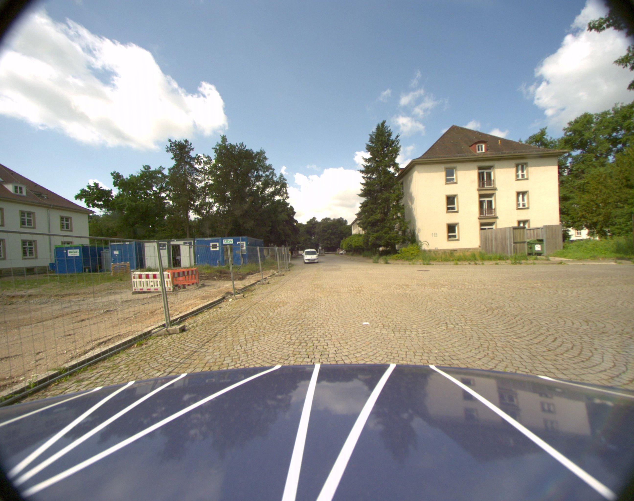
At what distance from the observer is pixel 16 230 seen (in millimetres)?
27586

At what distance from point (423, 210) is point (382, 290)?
2274 cm

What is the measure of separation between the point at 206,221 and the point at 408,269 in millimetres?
35856

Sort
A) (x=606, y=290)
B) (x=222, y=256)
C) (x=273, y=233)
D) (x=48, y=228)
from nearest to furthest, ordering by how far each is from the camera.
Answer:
(x=606, y=290) → (x=222, y=256) → (x=48, y=228) → (x=273, y=233)

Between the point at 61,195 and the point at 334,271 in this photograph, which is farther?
the point at 61,195

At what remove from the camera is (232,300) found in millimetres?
7963

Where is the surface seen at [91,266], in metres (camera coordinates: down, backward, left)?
(1.29, -21.86, 22.31)

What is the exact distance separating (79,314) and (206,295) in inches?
177

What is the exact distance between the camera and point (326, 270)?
17289 millimetres

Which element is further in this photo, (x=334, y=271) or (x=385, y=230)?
(x=385, y=230)

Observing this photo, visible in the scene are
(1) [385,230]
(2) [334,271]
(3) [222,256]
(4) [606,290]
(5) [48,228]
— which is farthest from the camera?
(5) [48,228]

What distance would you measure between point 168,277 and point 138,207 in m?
62.9

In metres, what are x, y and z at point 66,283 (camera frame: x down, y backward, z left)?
(2.18, -15.85, 17.91)

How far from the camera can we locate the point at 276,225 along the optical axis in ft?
186

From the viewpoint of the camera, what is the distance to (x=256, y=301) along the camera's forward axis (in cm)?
805

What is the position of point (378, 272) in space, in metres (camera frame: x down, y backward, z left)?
(1.26, -14.70, -3.94)

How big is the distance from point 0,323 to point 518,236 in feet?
95.7

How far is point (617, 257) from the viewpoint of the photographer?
14931 millimetres

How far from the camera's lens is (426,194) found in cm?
2747

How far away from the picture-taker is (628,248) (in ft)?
50.6

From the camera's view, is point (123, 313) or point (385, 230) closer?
point (123, 313)

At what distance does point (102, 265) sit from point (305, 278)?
23195 millimetres

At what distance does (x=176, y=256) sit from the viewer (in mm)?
25252
